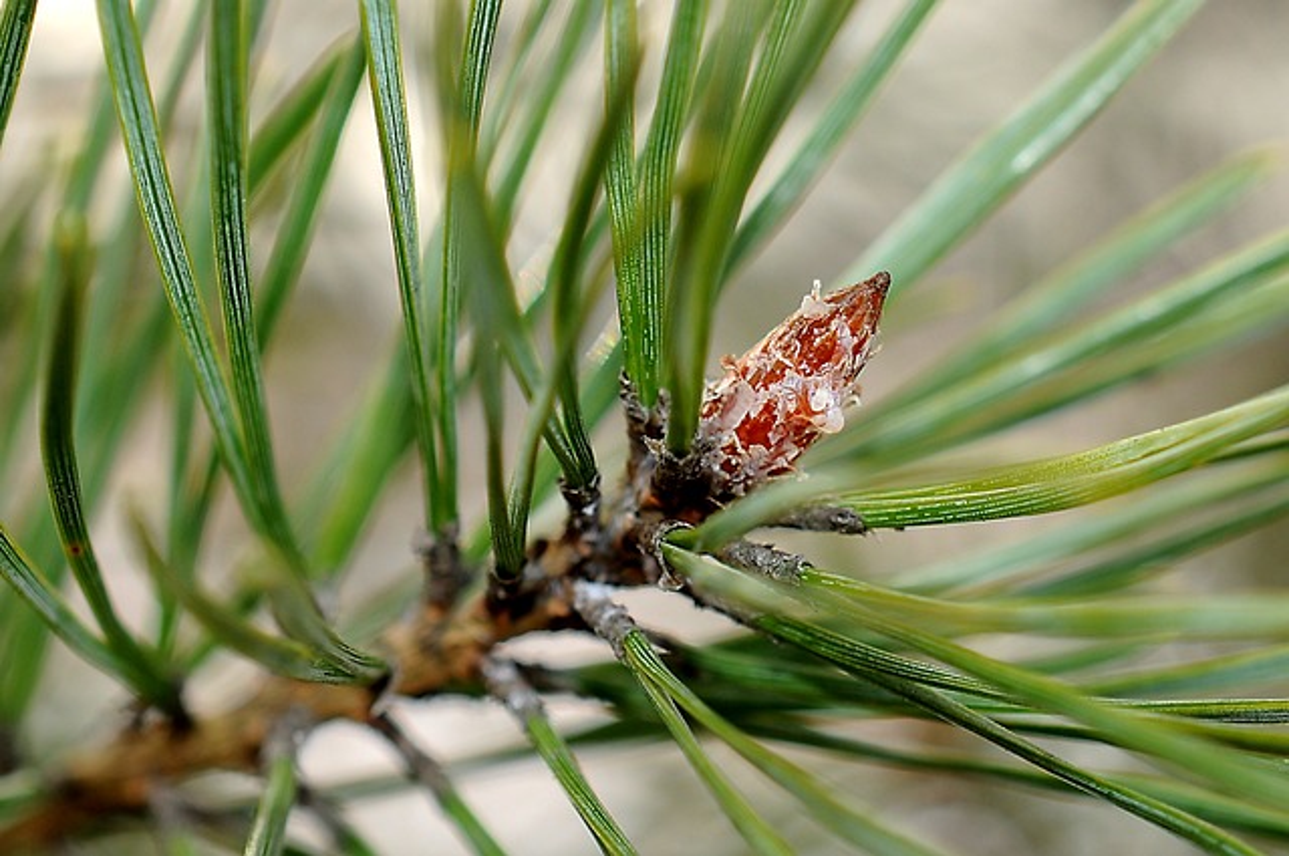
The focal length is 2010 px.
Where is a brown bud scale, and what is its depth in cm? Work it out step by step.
Position in the image: (790, 385)
Endpoints: (713, 480), (885, 274)
Size in pixels = √((885 - 713)² + (480 - 274)²) = 268 px
Real size ≈ 1.0 cm
Distance = focal length · real size / size in pixels = 2010 · 1.0 / 268 = 7.5 cm
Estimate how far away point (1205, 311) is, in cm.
8.9
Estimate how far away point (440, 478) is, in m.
0.084
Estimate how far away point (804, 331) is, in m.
0.075
